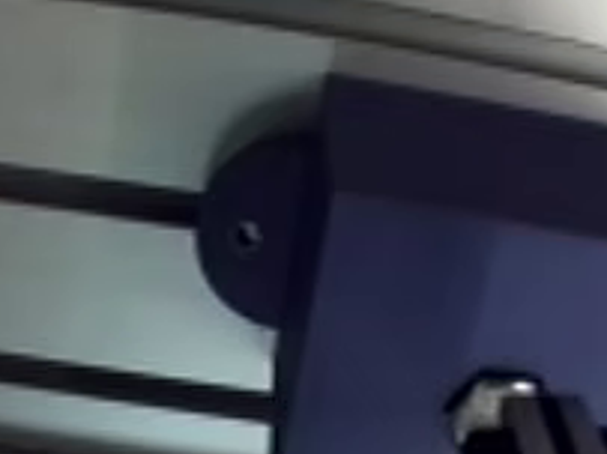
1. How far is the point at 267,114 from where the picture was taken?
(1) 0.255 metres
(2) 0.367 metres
(1) 0.255 metres
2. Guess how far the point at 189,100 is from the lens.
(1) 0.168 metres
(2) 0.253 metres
(2) 0.253 metres
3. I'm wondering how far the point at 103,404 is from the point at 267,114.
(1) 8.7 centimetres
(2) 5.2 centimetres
(1) 8.7 centimetres
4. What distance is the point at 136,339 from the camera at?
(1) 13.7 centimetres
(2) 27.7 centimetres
(2) 27.7 centimetres
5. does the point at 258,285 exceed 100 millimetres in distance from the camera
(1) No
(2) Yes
(2) Yes
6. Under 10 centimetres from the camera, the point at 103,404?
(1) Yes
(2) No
(2) No
